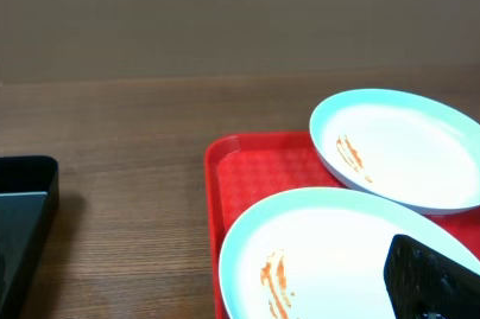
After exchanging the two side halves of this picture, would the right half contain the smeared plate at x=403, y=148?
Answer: No
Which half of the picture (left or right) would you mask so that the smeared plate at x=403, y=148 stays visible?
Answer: Left
